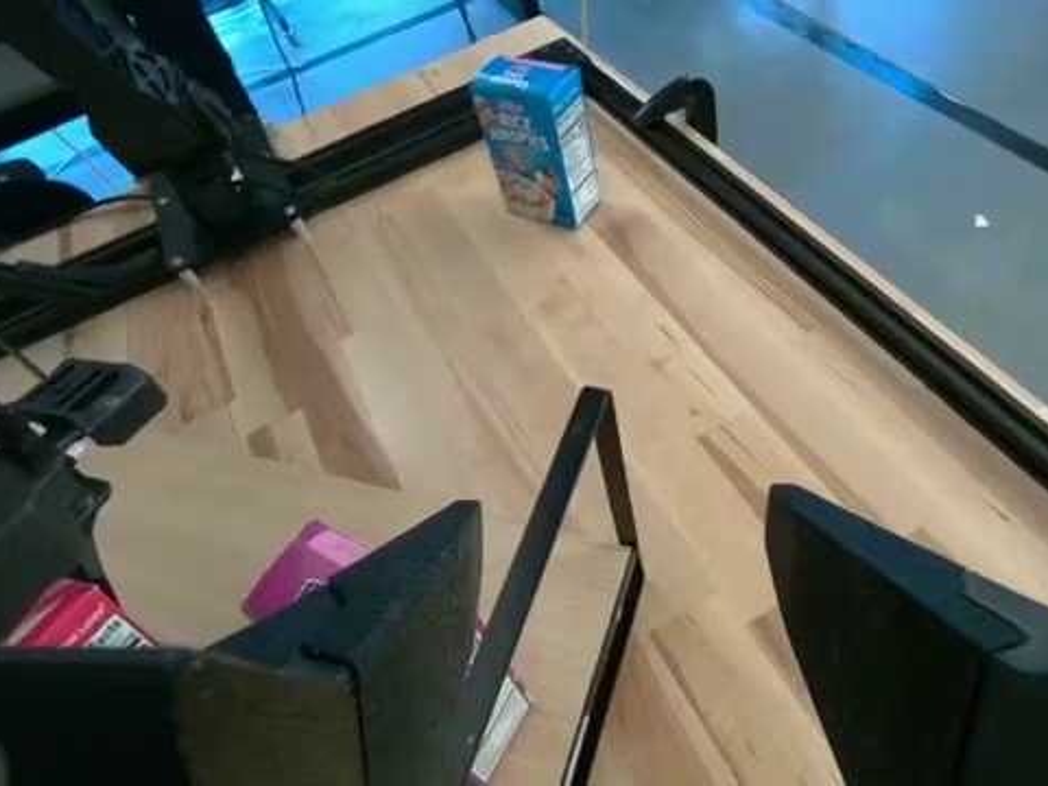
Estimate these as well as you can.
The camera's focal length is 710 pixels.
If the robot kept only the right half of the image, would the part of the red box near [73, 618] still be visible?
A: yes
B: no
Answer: B
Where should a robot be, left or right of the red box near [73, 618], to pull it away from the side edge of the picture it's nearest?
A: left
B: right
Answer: B
